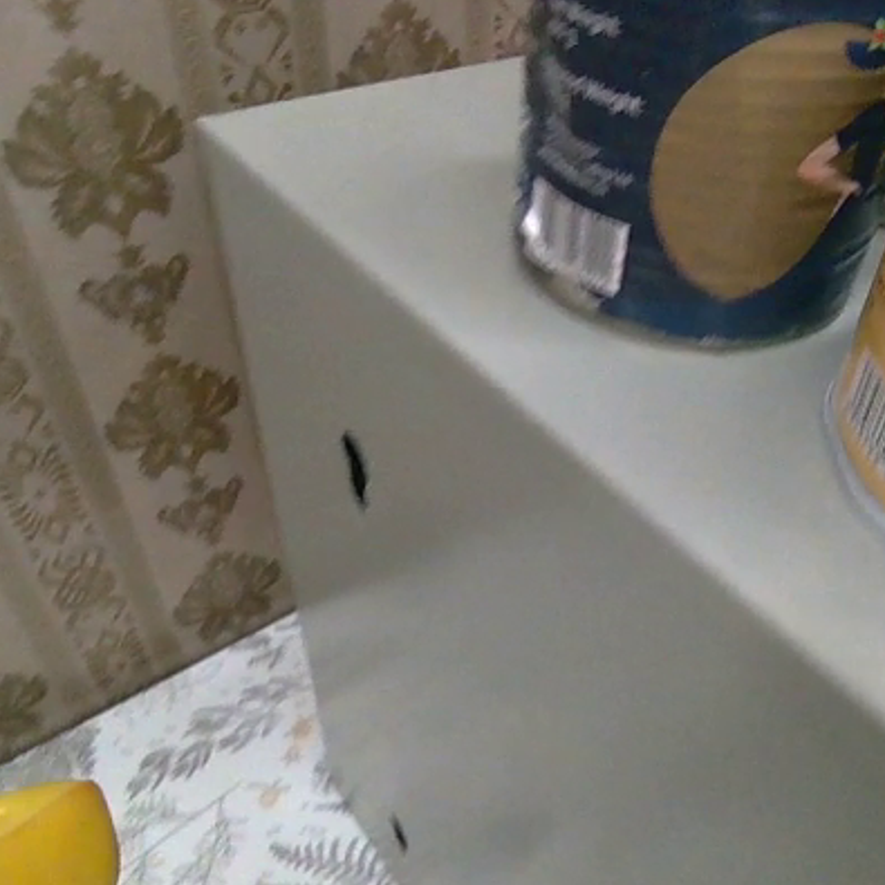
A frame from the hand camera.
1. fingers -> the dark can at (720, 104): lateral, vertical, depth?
0.026 m to the right, then 0.068 m up, then 0.074 m forward
